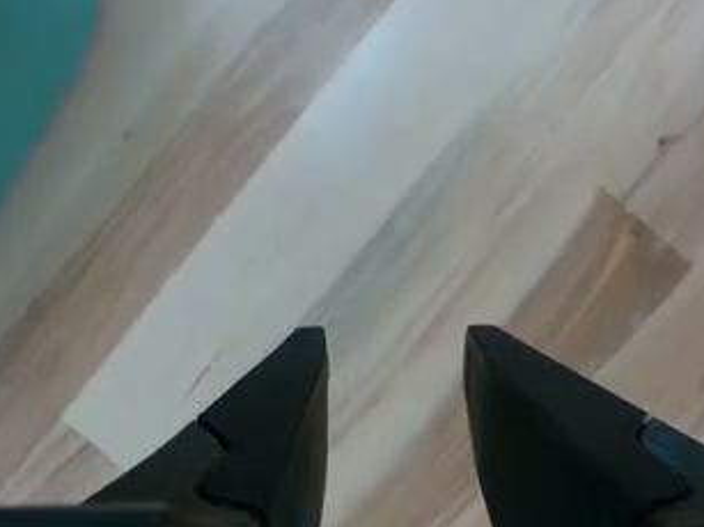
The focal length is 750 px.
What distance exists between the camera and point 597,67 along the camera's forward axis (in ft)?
0.776

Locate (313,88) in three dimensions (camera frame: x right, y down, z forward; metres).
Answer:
(-0.013, -0.058, 0.242)

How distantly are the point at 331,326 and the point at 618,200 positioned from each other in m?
0.103

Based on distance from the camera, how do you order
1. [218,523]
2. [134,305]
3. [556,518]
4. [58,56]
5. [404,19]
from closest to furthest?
[218,523] < [556,518] < [58,56] < [404,19] < [134,305]

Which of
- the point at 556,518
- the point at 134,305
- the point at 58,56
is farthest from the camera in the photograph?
the point at 134,305

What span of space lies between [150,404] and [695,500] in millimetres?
228

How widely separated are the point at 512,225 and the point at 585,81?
52mm

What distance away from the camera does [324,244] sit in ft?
0.821

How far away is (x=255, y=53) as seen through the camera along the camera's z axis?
9.47 inches

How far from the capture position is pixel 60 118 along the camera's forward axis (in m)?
0.247

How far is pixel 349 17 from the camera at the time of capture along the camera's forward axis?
23.7 centimetres

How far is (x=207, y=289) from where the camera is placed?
0.836ft

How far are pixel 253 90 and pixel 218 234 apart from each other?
50 millimetres

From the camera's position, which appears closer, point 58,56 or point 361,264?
point 58,56

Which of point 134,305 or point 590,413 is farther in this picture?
point 134,305

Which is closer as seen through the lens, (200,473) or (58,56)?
(200,473)

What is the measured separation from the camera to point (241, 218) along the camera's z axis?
0.250 meters

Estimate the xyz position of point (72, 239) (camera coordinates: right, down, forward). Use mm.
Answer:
(-97, -8, 254)

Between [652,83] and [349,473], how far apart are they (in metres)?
0.165

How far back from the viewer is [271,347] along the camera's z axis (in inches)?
10.14

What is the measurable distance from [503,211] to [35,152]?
0.160 m

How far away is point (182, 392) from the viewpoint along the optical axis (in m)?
0.262

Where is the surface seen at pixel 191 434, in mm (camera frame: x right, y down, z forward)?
(-16, 17, 72)
